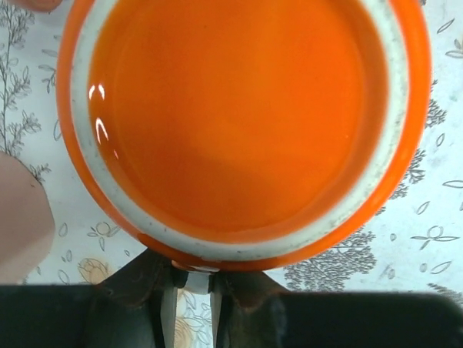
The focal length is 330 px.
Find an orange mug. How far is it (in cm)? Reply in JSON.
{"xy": [243, 105], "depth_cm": 9.0}
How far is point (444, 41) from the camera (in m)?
0.135
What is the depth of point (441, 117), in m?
0.144
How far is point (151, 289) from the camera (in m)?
0.075
